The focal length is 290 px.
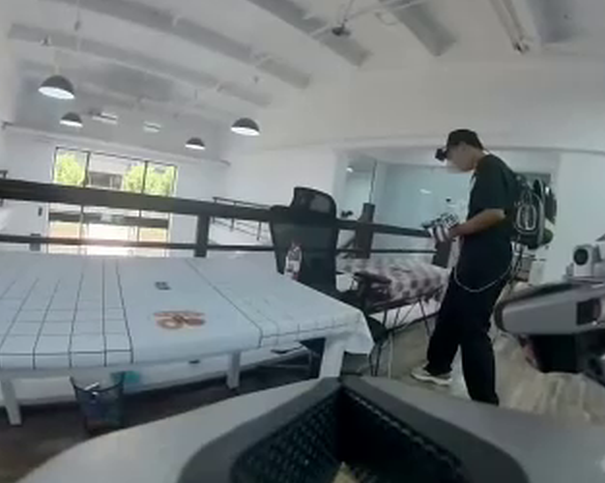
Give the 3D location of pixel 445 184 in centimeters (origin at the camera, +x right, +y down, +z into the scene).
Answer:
(268.7, -108.6, 506.1)

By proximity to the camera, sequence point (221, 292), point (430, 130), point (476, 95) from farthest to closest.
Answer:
point (430, 130) > point (476, 95) > point (221, 292)

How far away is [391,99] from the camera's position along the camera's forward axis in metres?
4.174

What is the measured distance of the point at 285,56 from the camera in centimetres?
466.6

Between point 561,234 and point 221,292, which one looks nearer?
point 221,292

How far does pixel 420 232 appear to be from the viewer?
2.920 m

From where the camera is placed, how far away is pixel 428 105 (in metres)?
3.733

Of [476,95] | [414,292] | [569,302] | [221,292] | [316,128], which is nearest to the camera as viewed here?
[569,302]

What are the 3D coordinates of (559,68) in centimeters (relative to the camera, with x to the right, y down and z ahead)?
(299.9, -208.2, 238.7)

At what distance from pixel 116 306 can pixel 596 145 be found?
4098 millimetres

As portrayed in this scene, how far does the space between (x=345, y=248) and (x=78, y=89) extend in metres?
6.335

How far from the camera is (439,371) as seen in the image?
1731 mm

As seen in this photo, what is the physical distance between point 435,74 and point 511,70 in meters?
1.086

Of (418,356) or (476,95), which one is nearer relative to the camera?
(418,356)

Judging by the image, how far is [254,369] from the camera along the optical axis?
1.766 meters

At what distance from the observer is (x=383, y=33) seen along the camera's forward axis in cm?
350.3

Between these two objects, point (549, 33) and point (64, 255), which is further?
point (549, 33)

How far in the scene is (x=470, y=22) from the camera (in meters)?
2.649

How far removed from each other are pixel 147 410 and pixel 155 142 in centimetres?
610.6

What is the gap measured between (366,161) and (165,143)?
4.395 m

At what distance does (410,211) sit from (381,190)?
2.586 feet

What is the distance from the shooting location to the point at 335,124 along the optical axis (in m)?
4.958

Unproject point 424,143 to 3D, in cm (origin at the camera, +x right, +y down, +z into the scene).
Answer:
(170.2, -139.0, 378.3)
